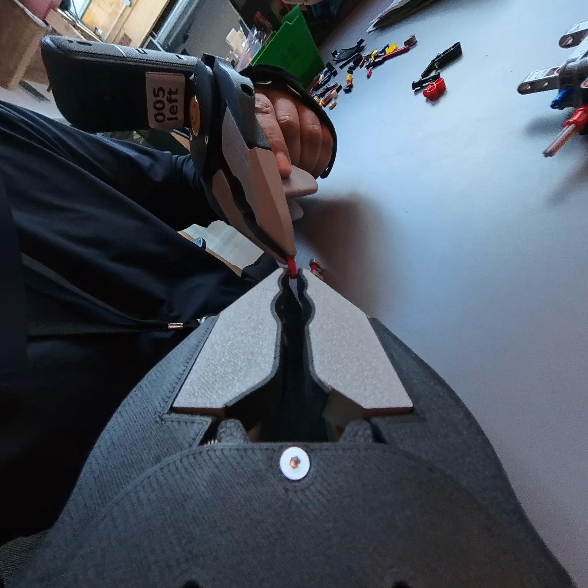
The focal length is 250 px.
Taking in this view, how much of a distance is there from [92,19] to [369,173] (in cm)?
679.9

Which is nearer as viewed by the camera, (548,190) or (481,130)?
(548,190)

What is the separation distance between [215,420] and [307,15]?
0.93 meters

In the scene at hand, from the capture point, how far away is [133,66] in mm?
156

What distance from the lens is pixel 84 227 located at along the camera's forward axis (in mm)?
265

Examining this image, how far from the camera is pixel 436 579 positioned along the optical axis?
0.121ft

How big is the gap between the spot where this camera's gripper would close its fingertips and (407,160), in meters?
0.14

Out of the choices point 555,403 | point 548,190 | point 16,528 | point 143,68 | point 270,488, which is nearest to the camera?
point 270,488

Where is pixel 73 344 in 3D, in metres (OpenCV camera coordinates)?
(-0.198, 0.045, 0.221)

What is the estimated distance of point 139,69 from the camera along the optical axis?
15.9 centimetres

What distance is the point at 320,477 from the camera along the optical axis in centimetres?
4.8

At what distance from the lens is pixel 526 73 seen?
167 millimetres

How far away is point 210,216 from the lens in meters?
0.42

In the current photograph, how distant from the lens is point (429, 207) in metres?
0.17

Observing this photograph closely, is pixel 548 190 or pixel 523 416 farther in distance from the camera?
pixel 548 190

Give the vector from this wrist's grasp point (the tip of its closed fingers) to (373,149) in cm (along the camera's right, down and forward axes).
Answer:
(8.1, -13.1, 9.5)

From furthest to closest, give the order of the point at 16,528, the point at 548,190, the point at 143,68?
the point at 16,528 > the point at 143,68 > the point at 548,190

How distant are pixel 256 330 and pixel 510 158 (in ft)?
0.58

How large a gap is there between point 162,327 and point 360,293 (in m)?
0.22

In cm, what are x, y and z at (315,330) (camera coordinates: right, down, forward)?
(0.8, 1.3, 9.0)

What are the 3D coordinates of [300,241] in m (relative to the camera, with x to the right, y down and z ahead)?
(0.007, -0.054, 0.257)

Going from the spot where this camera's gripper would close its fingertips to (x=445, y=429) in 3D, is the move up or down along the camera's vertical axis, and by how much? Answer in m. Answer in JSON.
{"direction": "down", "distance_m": 0.047}

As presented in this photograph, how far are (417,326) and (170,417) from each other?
0.402 feet

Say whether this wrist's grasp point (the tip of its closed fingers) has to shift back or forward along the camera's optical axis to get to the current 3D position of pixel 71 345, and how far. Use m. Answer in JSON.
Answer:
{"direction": "forward", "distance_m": 0.067}

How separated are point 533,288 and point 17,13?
237.48 inches

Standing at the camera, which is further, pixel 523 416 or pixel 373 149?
pixel 373 149

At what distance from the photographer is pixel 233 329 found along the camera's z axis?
9.0 cm
